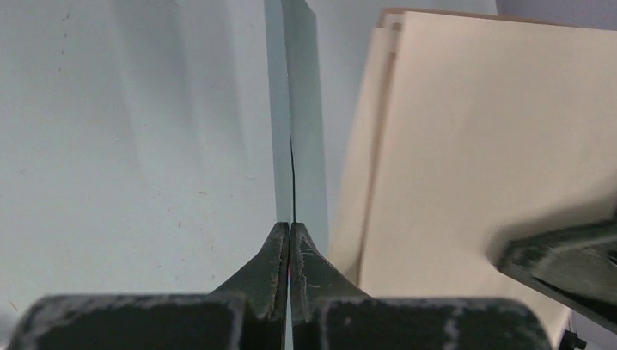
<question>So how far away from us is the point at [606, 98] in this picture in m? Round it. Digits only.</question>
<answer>0.13</answer>
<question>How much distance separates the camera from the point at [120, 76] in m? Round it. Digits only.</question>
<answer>0.33</answer>
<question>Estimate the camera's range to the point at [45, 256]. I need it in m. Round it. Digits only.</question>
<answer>0.29</answer>
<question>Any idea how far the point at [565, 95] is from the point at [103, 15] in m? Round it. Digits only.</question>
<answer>0.35</answer>
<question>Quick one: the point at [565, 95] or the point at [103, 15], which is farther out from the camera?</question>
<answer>point at [103, 15]</answer>
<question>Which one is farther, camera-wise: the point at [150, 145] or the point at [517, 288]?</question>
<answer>point at [150, 145]</answer>
